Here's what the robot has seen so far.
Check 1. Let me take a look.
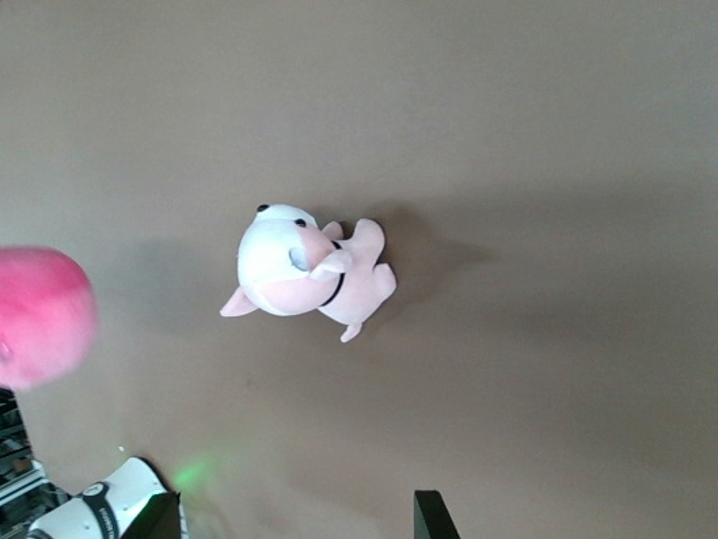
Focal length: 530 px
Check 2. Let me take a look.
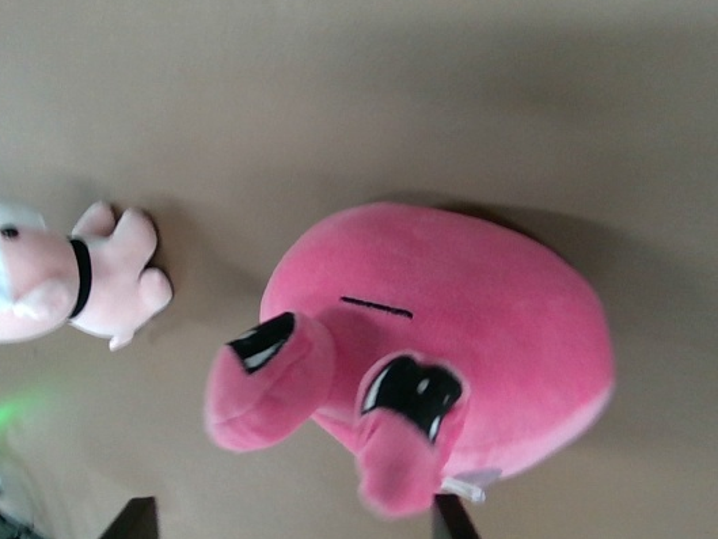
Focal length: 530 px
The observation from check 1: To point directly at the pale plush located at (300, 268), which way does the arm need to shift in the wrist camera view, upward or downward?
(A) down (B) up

B

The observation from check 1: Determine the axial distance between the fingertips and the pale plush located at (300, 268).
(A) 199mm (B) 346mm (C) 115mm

B

